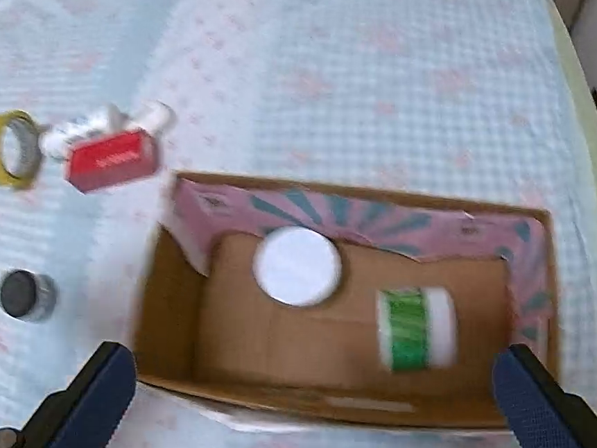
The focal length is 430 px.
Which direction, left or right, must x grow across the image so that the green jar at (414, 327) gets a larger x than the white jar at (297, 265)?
right
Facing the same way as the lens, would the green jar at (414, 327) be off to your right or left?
right
